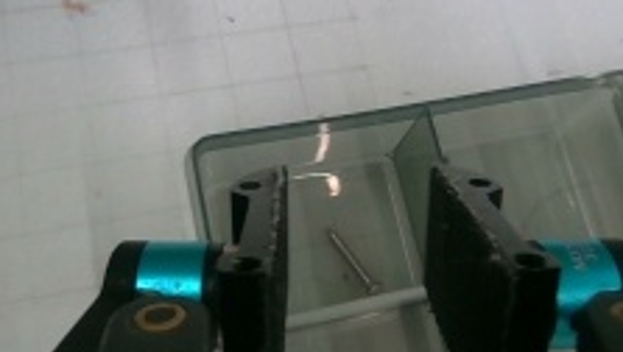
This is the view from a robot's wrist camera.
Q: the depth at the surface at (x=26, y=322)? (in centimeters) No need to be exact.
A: about 18cm
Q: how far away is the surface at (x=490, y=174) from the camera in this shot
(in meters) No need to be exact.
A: about 0.21m
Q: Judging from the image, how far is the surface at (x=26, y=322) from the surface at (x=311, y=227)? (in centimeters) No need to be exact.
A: about 9cm
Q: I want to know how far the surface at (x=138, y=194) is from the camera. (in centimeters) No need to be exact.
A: about 19cm
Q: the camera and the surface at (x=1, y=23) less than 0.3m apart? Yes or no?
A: yes
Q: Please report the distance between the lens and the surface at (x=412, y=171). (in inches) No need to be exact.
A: about 7in
